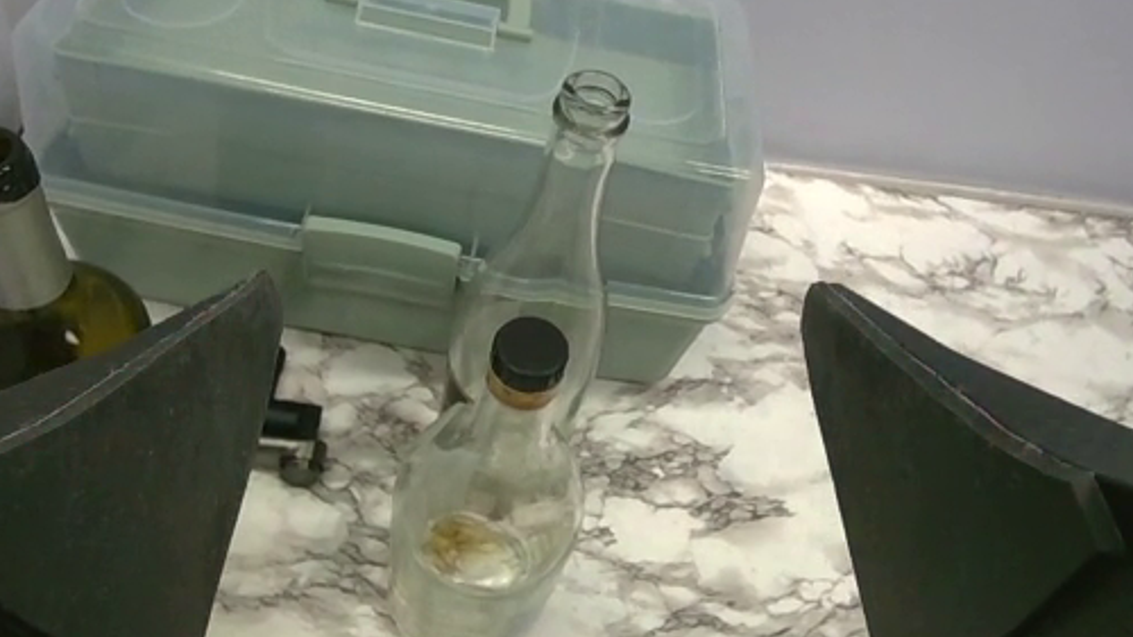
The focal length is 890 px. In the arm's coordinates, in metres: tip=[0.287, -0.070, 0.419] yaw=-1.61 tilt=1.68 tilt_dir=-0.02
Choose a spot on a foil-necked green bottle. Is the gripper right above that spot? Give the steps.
Foil-necked green bottle: at (21, 284)
Going straight down, the gripper lands: below the image
Offset right in the image: about -0.166 m
Offset up in the image: about 0.113 m
Image right, in the arm's axes = (cos(yaw), sin(yaw)) = (cos(-1.61), sin(-1.61)) = (-0.039, -0.999)
Image up, in the arm's axes = (-sin(yaw), cos(yaw)) = (0.999, -0.039)
Move = offset right * image right + offset up * image up = -0.166 * (-0.039, -0.999) + 0.113 * (0.999, -0.039) = (0.119, 0.161) m
Target = tip + move = (0.287, -0.070) + (0.119, 0.161) = (0.406, 0.091) m
Length of the move = sqrt(0.119^2 + 0.161^2) = 0.200 m
Lined up (within 0.02 m)? 0.200 >= 0.02, so no
